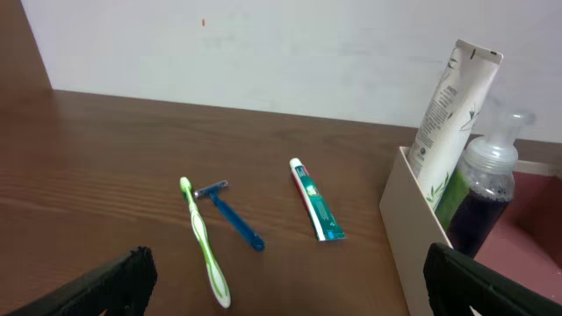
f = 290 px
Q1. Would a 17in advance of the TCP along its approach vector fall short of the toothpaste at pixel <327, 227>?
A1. nope

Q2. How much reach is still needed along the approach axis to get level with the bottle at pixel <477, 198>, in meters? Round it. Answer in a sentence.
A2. The along-axis distance from the fingertips to the bottle at pixel <477, 198> works out to 0.16m.

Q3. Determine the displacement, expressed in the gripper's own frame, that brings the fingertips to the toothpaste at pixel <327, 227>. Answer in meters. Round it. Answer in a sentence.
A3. Using the gripper's own axes, the move from the fingertips to the toothpaste at pixel <327, 227> is 0.05m right, 0.14m down and 0.19m forward.

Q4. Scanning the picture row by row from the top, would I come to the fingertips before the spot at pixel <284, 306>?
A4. Yep.

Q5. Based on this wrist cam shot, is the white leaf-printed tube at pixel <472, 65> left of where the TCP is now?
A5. nope

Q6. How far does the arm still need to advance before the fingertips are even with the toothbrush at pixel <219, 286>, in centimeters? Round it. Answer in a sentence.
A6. Measured along the approach axis, the fingertips are short of the toothbrush at pixel <219, 286> by 10cm.

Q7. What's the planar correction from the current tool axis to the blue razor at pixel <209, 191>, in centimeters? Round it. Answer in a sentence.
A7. The alignment correction needed for the blue razor at pixel <209, 191> in the gripper's own frame is 10cm left and 13cm down.

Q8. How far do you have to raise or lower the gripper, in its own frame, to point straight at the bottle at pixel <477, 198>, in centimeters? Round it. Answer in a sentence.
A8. In the gripper's own frame, the vertical correction needed to align with the bottle at pixel <477, 198> is 8cm down.

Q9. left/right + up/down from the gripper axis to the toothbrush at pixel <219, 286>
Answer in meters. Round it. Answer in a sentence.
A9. To center the toothbrush at pixel <219, 286> on the tool axis, the gripper moves 0.06m left and 0.14m down.

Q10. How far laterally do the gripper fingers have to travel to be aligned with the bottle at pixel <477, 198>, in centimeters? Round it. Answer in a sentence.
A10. For the fingers to line up with the bottle at pixel <477, 198>, the hand should shift 19cm right.

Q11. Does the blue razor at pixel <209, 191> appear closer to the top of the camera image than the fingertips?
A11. Yep.

